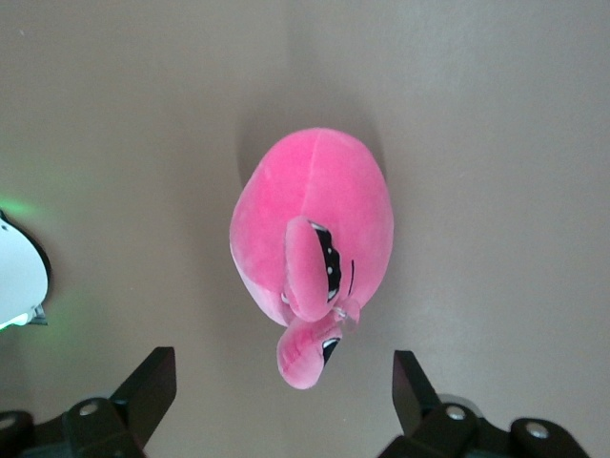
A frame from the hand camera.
Input: Give me the range from the camera to the spot at pixel (254, 30). Reply in plain English.
Output: The camera is separated from the spot at pixel (254, 30) by 0.345 m.
Input: What's the distance from my viewpoint to the spot at pixel (469, 156)? Reply in plain English.
Output: The camera is separated from the spot at pixel (469, 156) by 0.340 m.
Input: Is the spot at pixel (174, 337) more distant from the camera than 0.7 m?
Output: No
Input: From the camera, how far is the spot at pixel (516, 305)? Reply in plain English.
Output: The range from the camera to the spot at pixel (516, 305) is 0.377 m.
Input: What distance is the spot at pixel (203, 210) from the camera at? Reply in plain English.
Output: Looking through the camera, the spot at pixel (203, 210) is about 0.425 m away.
